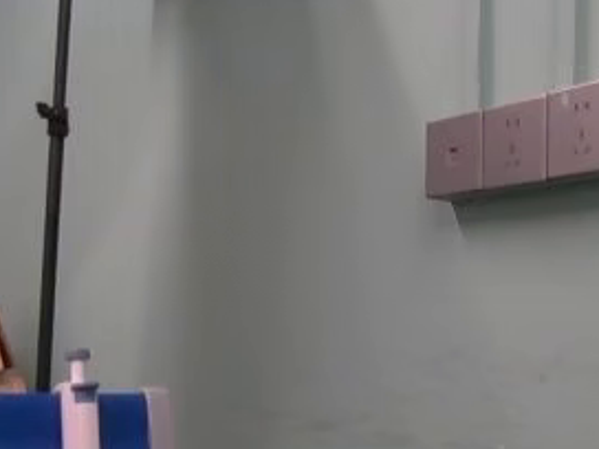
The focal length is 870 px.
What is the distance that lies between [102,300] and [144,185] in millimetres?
264

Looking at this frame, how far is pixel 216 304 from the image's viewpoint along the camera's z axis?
1403 millimetres

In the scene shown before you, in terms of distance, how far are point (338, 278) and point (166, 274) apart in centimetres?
49.3

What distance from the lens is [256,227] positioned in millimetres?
1330

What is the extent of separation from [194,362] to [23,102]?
1141 mm

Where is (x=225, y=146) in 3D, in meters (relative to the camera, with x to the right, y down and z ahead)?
(-0.112, -0.121, 1.428)

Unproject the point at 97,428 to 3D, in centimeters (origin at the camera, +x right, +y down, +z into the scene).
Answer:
(-15.3, 15.8, 68.8)

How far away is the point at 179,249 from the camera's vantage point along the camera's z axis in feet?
5.007

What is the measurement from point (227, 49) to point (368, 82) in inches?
15.06

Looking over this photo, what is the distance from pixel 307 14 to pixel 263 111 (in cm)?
16.0

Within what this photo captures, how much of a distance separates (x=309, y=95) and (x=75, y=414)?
680 mm

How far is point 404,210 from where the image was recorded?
1.057 m

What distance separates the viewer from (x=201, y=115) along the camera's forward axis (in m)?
1.508

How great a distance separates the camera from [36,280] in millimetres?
2145

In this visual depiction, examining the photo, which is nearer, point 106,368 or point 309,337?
point 309,337

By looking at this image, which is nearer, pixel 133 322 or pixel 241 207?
pixel 241 207

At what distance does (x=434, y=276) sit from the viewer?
3.279 ft

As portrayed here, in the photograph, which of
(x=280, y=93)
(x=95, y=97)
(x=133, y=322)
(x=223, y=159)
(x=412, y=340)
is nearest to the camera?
(x=412, y=340)

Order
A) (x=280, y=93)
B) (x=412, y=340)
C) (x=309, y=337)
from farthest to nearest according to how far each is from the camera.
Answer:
1. (x=280, y=93)
2. (x=309, y=337)
3. (x=412, y=340)

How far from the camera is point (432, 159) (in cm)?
97.8

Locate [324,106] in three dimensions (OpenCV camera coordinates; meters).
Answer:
(0.038, -0.159, 1.213)

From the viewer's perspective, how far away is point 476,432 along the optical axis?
3.002ft

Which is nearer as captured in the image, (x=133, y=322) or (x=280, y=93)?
(x=280, y=93)
